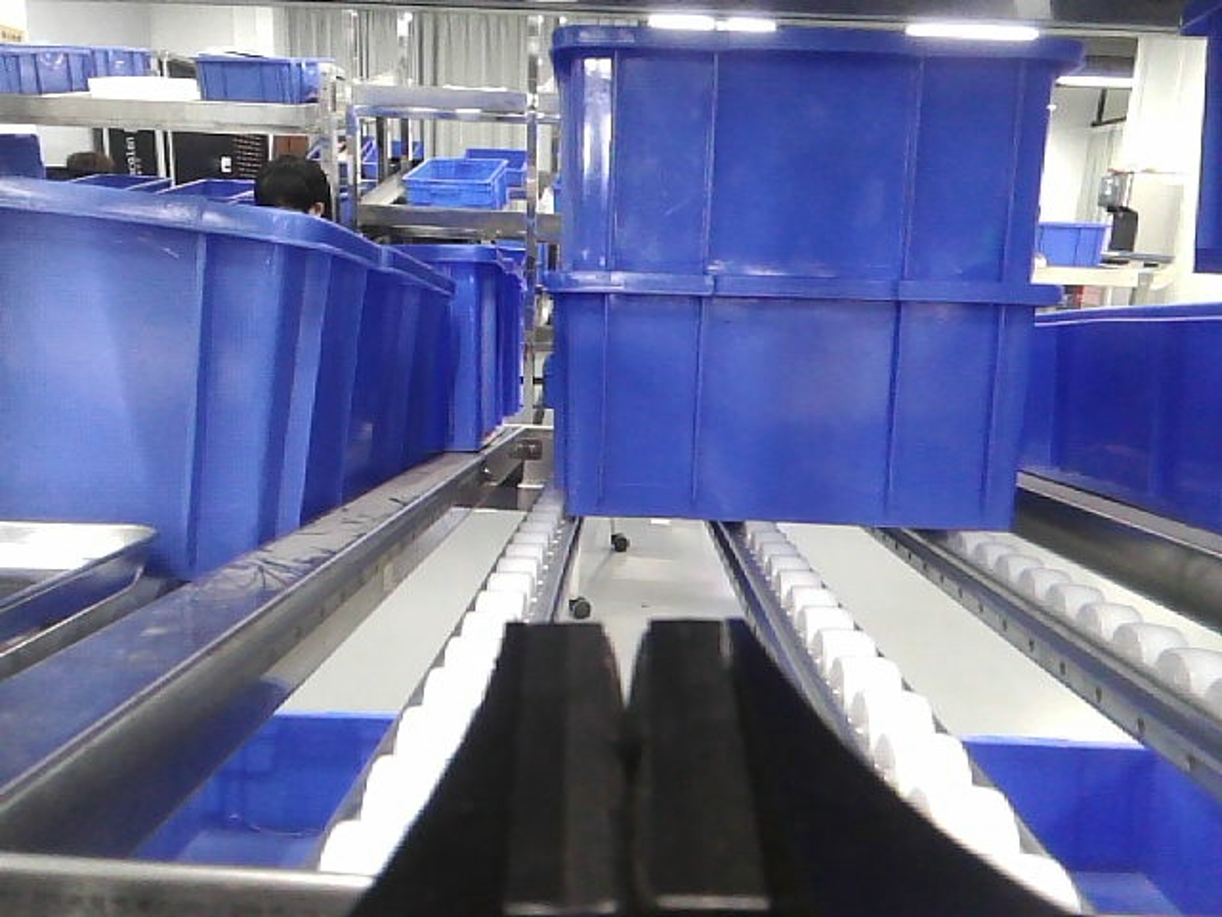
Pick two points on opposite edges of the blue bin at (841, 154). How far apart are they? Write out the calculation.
Physical size ≈ 31.4 cm
Endpoints: (563, 145), (1042, 161)
Size in pixels = √((1042 − 563)² + (161 − 145)²) = 479 px
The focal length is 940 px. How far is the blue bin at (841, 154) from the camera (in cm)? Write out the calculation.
Depth = focal length × physical size / size in pixels = 940 × 31.4 / 479 = 61.6 cm
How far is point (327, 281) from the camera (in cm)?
45.5
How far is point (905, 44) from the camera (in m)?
0.609
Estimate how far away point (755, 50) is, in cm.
61.1
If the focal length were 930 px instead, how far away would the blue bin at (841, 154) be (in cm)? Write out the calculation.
Depth = focal length × physical size / size in pixels = 930 × 31.4 / 479 = 61.0 cm
